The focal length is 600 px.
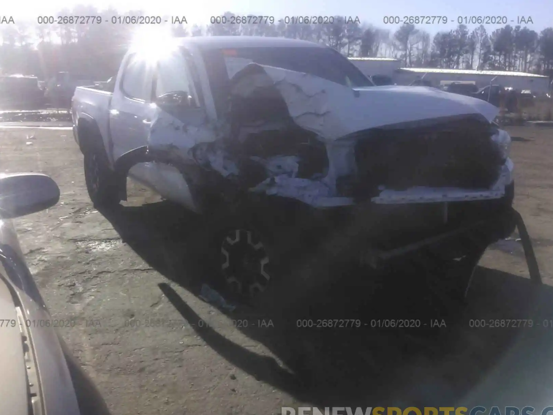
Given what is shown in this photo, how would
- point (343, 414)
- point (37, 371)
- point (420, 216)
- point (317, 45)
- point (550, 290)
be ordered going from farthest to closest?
point (317, 45)
point (550, 290)
point (420, 216)
point (343, 414)
point (37, 371)

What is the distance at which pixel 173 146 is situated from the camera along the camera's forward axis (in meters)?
4.83

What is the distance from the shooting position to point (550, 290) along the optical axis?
4.88 metres

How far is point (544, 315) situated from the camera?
4.39 metres

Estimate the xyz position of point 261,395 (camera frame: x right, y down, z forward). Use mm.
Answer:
(-88, 1070, 3417)

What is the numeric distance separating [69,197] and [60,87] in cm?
2201

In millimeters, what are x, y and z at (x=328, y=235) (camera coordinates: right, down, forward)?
(336, 180, 3838)

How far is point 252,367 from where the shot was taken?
373cm

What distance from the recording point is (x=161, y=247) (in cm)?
608

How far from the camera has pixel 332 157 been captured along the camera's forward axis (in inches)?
152

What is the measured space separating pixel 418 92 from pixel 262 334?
2173mm

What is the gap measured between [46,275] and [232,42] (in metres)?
2.70

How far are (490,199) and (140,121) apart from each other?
3.46 metres

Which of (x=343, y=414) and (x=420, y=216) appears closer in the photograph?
(x=343, y=414)

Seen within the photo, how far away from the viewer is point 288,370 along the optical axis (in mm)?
3690

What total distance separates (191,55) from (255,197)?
6.29 feet

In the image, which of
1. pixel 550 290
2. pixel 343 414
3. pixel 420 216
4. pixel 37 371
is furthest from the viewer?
pixel 550 290

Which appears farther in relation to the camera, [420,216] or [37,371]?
[420,216]

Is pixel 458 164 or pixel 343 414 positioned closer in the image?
pixel 343 414

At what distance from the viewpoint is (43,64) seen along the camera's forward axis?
35865 millimetres

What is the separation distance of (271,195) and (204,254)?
1951 millimetres

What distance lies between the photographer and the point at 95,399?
87.4 inches

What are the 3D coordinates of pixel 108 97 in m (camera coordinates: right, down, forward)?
(-1.99, -1.31, 7.11)
